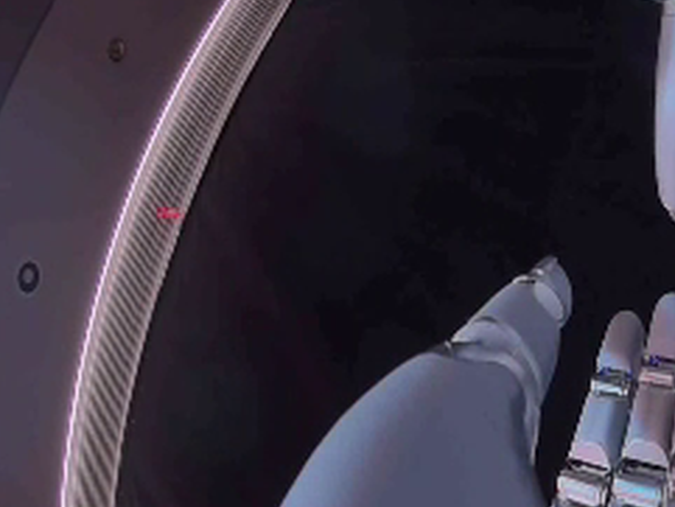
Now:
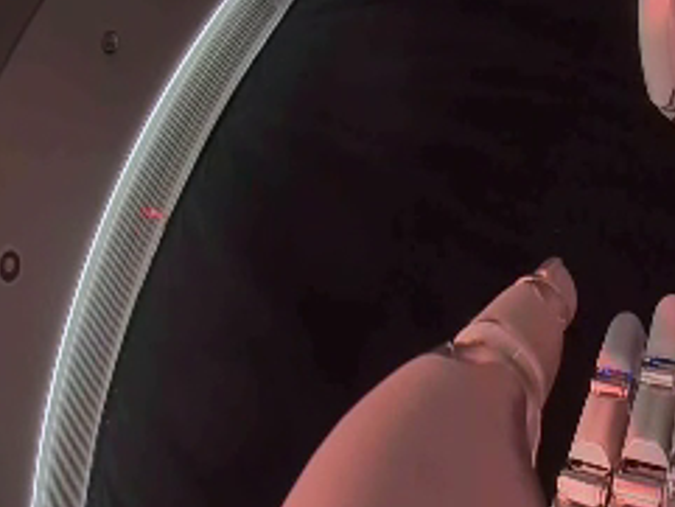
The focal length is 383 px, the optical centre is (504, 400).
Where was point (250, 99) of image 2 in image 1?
[258, 93]
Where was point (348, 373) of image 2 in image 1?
[371, 351]
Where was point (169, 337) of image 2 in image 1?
[190, 332]
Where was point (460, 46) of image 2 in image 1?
[466, 23]
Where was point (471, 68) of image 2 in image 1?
[479, 44]
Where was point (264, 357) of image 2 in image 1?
[287, 342]
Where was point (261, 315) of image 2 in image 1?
[282, 301]
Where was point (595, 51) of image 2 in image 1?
[601, 19]
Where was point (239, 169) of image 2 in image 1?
[251, 162]
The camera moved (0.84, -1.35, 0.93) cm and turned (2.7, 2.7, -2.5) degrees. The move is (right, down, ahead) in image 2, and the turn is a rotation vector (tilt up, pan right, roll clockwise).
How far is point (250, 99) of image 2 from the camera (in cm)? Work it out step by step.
In image 1: (258, 93)
Lens distortion: too large to triangulate
Depth by eye ≈ 86.4 cm
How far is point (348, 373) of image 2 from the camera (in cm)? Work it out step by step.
In image 1: (371, 351)
Lens distortion: too large to triangulate
Depth by eye ≈ 63.1 cm
